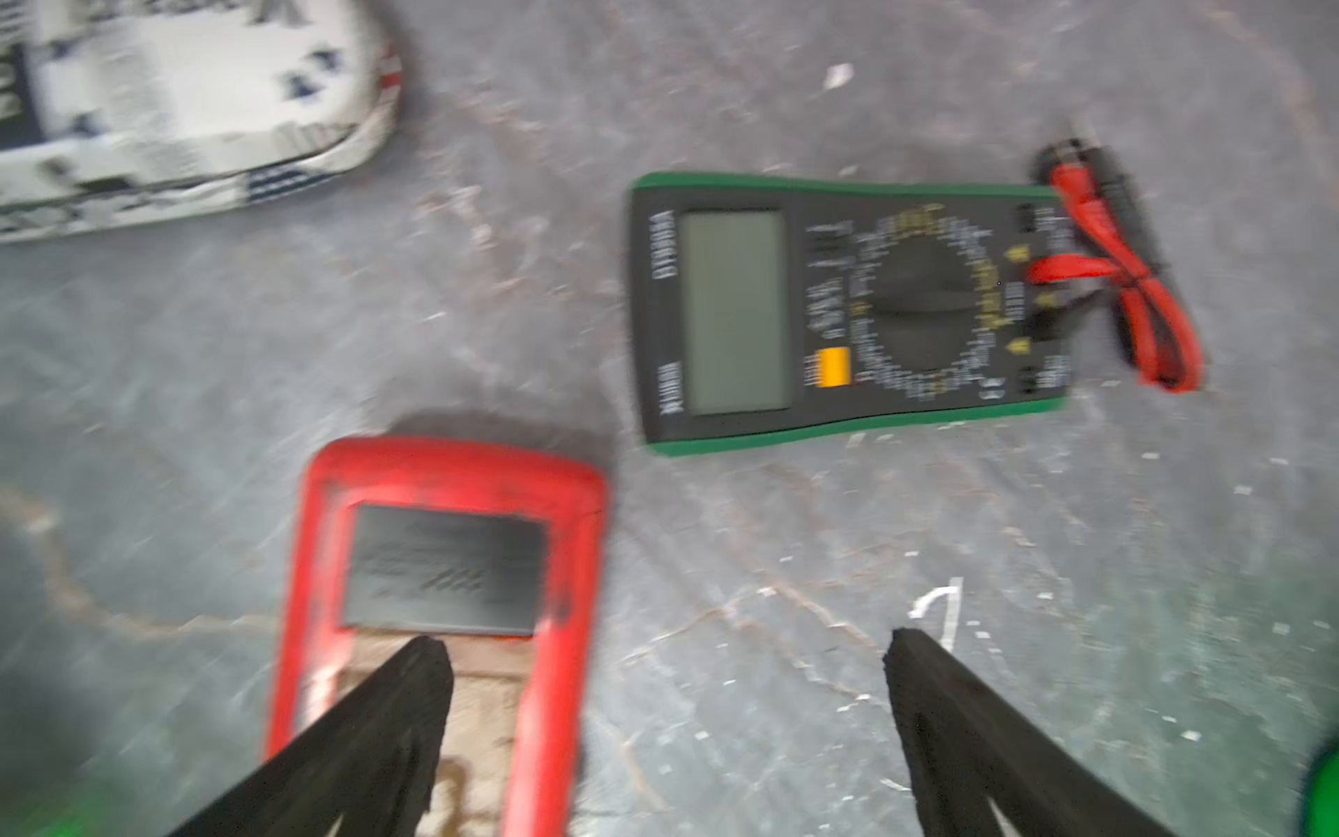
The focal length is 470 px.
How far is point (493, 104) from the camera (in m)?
0.166
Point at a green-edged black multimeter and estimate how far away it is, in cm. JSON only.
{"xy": [834, 306], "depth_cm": 16.0}
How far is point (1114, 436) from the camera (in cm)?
21.3
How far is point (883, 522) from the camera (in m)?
0.197
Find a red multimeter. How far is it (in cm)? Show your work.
Position in the image: (448, 536)
Opposite edges: (286, 615), (585, 656)
Size in the image = sqrt((585 - 286)**2 + (656 - 615)**2) = 302 px
Actual size ~ 8.4 cm
Distance = focal length * actual size / size in the image = 470 * 8.4 / 302 = 13.1 cm
